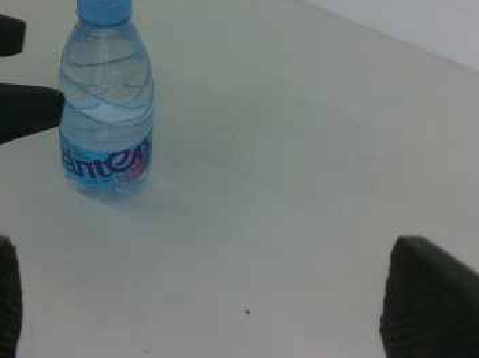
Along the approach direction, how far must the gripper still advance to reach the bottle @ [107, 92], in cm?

That'd be 26.4 cm.

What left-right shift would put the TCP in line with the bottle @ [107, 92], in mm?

Looks like 49 mm left.

